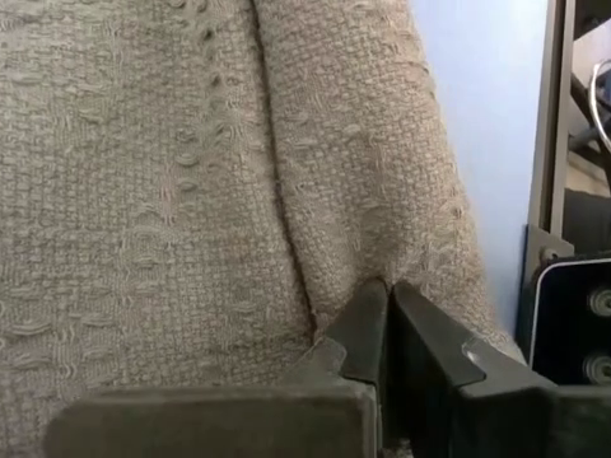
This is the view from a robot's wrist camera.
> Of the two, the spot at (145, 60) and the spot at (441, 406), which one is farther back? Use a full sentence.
Comparing the spot at (441, 406) and the spot at (145, 60), the more distant object is the spot at (145, 60).
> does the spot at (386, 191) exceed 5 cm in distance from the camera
Yes
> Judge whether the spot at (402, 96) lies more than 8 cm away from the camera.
Yes
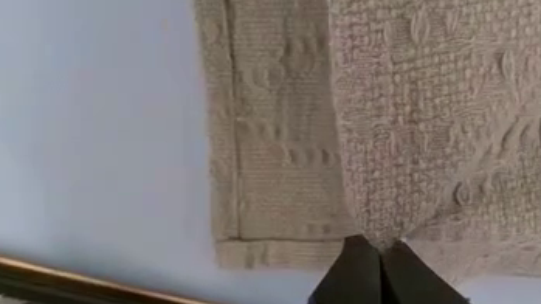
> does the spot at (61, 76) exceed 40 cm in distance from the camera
No
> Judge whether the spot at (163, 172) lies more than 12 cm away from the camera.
Yes
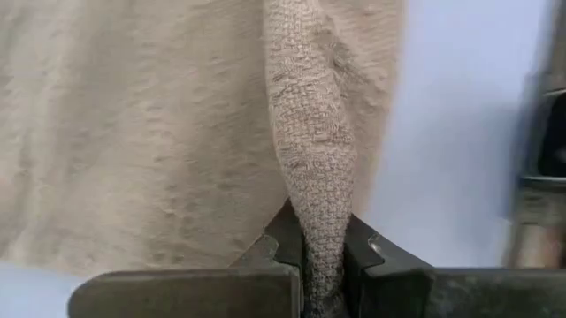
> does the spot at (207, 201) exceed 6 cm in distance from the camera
Yes
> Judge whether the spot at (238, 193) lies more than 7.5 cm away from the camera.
Yes
